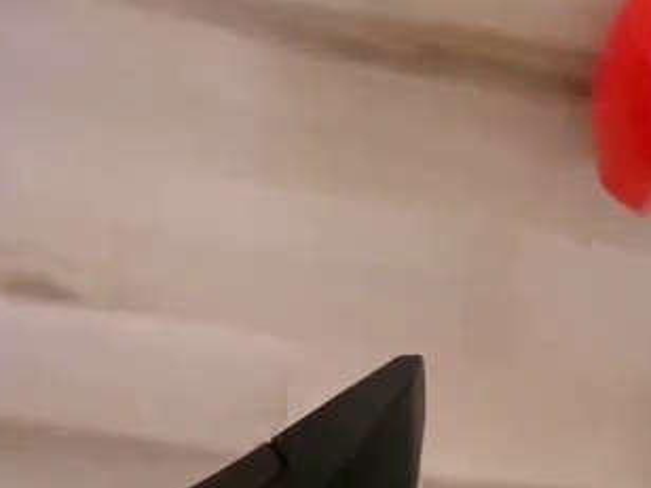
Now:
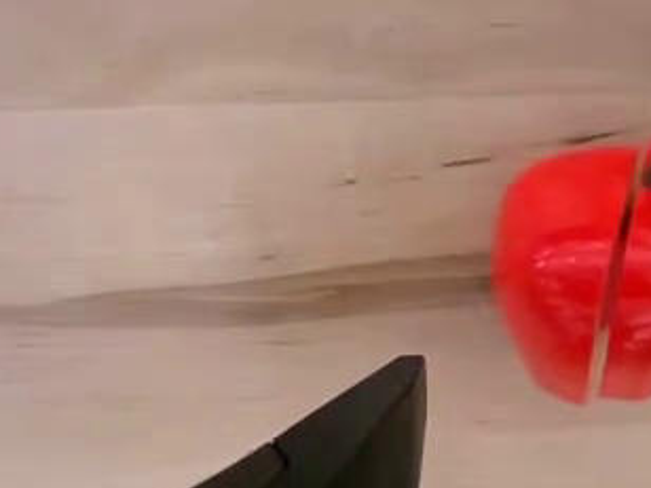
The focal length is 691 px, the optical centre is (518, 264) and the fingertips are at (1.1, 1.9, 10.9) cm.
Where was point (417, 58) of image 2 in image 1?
out of view
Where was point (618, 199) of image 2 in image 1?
out of view
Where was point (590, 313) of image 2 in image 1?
out of view
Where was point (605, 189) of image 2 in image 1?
out of view
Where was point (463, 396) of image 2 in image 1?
[519, 187]
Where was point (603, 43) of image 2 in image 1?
out of view
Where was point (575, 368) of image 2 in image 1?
[648, 173]
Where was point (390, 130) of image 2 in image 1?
out of view
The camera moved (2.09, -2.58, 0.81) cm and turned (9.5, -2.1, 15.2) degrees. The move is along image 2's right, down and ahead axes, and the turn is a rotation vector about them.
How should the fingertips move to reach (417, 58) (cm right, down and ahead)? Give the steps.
In image 1: out of view, so can't triangulate
Depth ~ 16.9 cm
Right of the camera = (x - centre x) * depth / focal length = (417 - 518) * 16.9 / 691 = -2.5 cm
Down from the camera = (y - centre y) * depth / focal length = (58 - 264) * 16.9 / 691 = -5.0 cm
From the fingertips = (right, down, depth) - fingertips = (-2.5, -5.0, 16.9) - (1.1, 1.9, 10.9) = (-3.6, -6.9, 6.0) cm
Between the fingers? no
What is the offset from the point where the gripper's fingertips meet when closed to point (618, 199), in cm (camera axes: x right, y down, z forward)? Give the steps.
In image 1: out of view, so can't triangulate
Depth ~ 14.7 cm
Right of the camera = (x - centre x) * depth / focal length = (618 - 518) * 14.7 / 691 = 2.1 cm
Down from the camera = (y - centre y) * depth / focal length = (199 - 264) * 14.7 / 691 = -1.4 cm
From the fingertips = (right, down, depth) - fingertips = (2.1, -1.4, 14.7) - (1.1, 1.9, 10.9) = (1.0, -3.3, 3.8) cm
Between the fingers? no
